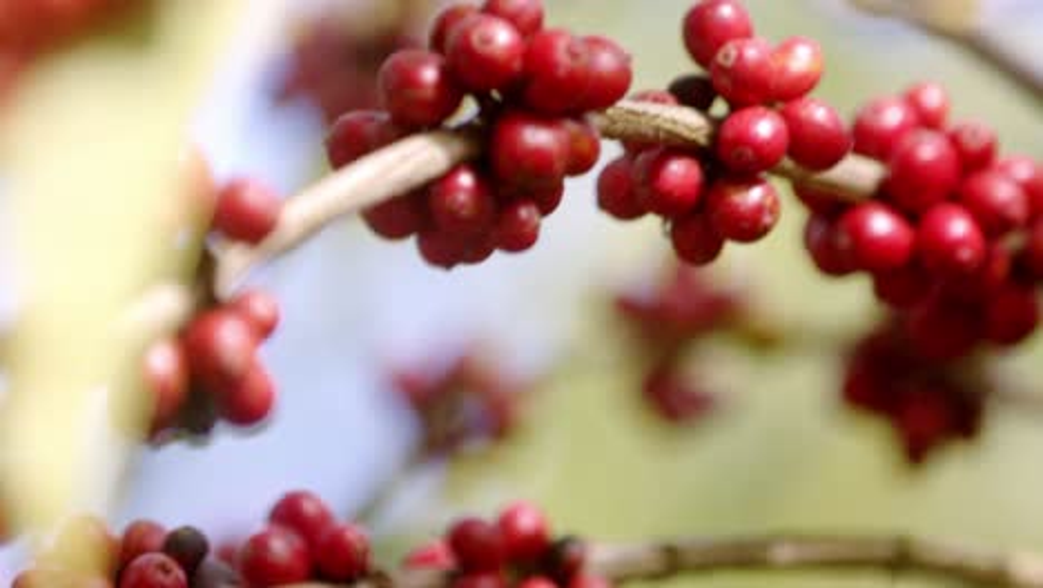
Q: distance between the ripe red berry @ (x=923, y=170) and the coffee cherry @ (x=417, y=87), in m?
approximately 0.116 meters

how far apart pixel (x=901, y=148) and the cluster of coffee cherries @ (x=914, y=390)
Measure in m.
approximately 0.159 meters

The ripe red berry @ (x=923, y=170) is how far from the camera, in m?
approximately 0.530 meters

The cluster of coffee cherries @ (x=914, y=390) — depth, in m?
approximately 0.685 meters

What's the 3D distance pixel (x=114, y=112) to pixel (x=729, y=79), in m?
approximately 0.147 meters

Ranking pixel (x=39, y=448) and the coffee cherry @ (x=417, y=87) by distance from the camera, which comes out farther?
the coffee cherry @ (x=417, y=87)

Give the depth of pixel (x=901, y=148) relative to the camera. Measure in m.
approximately 0.535 meters

